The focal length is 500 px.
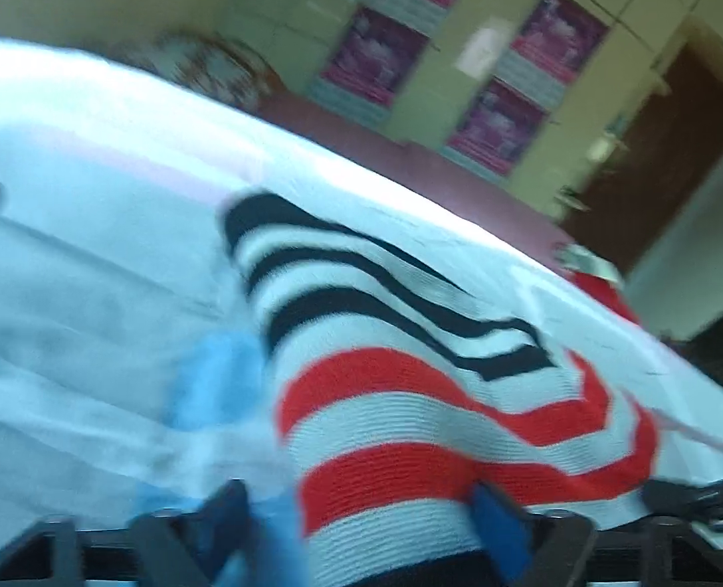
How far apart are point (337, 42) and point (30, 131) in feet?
7.852

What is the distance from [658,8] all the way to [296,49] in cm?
201.1

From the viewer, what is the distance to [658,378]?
0.522m

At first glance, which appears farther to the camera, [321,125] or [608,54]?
[608,54]

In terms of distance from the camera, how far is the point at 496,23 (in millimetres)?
2296

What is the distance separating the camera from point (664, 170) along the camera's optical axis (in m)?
3.169

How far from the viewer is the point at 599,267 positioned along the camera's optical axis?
5.850 feet

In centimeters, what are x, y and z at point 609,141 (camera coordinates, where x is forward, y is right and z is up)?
(307.9, 169.1, 111.9)

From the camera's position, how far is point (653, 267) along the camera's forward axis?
11.557 ft

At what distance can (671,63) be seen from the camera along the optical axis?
2.690 meters

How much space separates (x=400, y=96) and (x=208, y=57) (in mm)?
1279

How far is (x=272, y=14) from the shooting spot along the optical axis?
227.8 centimetres

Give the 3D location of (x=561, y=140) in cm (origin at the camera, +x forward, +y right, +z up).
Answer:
(265.8, 114.2, 92.2)

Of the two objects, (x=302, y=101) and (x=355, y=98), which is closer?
(x=302, y=101)

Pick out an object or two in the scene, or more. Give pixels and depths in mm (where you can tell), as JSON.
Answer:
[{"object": "door", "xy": [660, 151], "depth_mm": 3085}, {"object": "white bedsheet", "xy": [29, 324]}, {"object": "small knitted garment", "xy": [396, 416]}]

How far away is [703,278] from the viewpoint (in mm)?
3025

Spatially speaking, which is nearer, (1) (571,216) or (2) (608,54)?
(2) (608,54)

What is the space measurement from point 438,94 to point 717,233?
2306mm
